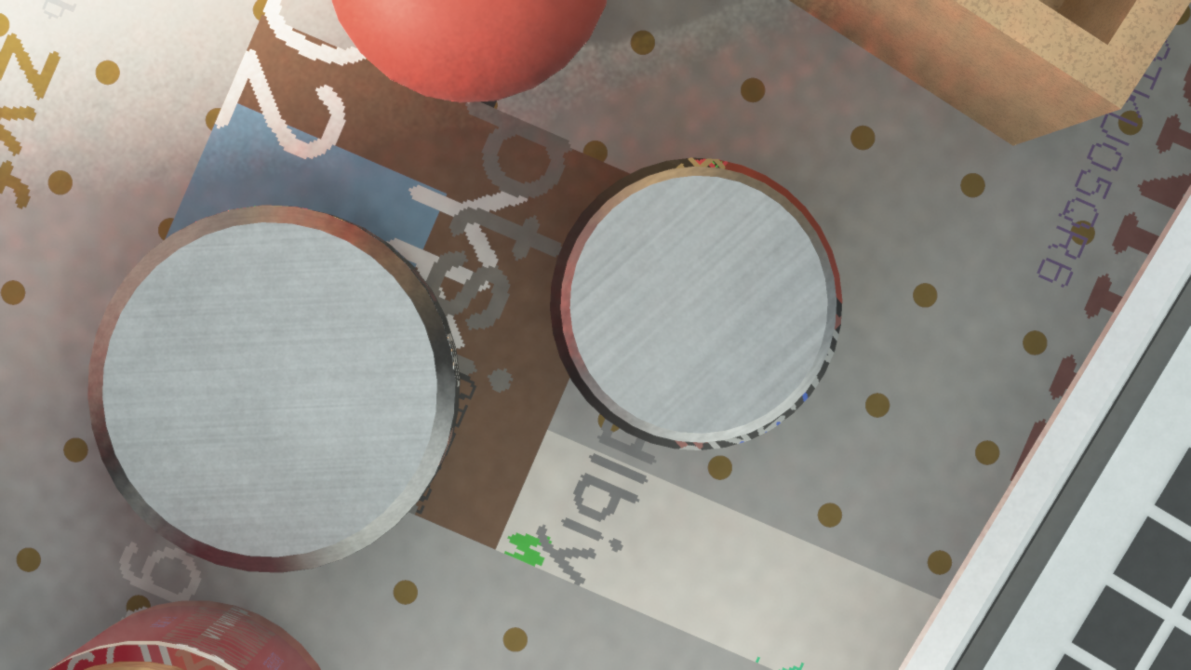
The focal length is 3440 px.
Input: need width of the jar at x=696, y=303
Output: Approx. 2.5 inches
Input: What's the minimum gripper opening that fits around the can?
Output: Approx. 3.3 inches
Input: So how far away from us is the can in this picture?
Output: Approx. 31.1 inches
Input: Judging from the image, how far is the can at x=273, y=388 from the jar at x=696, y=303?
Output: Approx. 4.7 inches
